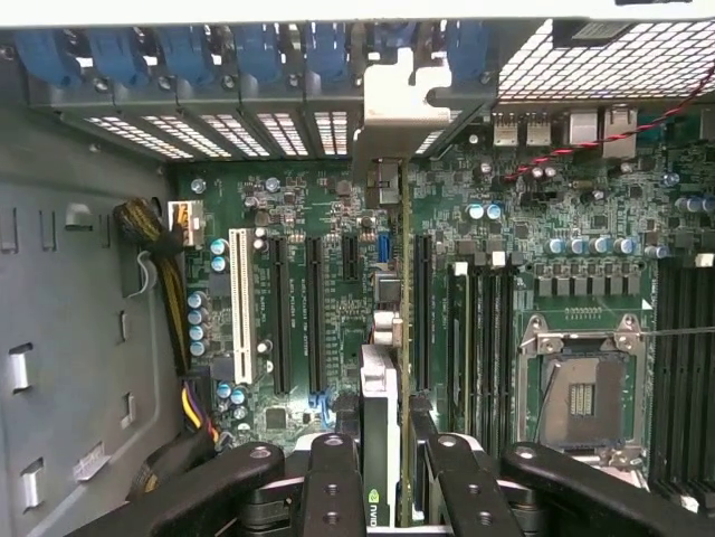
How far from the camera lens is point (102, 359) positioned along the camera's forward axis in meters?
0.18

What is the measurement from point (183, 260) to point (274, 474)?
0.18 m

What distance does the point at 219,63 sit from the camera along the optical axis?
136 mm

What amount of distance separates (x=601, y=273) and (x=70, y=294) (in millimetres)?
267

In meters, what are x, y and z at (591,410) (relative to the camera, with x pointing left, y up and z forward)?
(-0.141, -0.082, 0.262)

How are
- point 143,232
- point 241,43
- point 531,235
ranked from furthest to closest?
point 531,235, point 143,232, point 241,43

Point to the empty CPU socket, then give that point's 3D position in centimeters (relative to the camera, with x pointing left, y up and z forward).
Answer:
(581, 396), at (-13.5, -7.3, 26.1)

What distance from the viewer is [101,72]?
128 millimetres

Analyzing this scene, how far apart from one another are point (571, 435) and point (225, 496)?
0.24 metres

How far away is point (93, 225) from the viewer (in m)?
0.17

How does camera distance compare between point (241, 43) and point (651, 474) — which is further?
point (651, 474)

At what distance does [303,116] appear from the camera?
160 mm

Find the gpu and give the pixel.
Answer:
(379,392)

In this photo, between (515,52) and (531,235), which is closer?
(515,52)

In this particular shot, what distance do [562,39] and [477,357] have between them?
179mm

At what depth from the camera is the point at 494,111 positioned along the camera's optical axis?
22.5 centimetres

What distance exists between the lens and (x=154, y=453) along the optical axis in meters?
0.20

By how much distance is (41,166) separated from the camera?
5.74 inches

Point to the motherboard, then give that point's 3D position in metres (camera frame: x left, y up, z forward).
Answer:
[292, 201], at (0.036, 0.041, 0.249)

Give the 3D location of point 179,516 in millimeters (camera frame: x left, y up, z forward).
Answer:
(32, -43, 78)
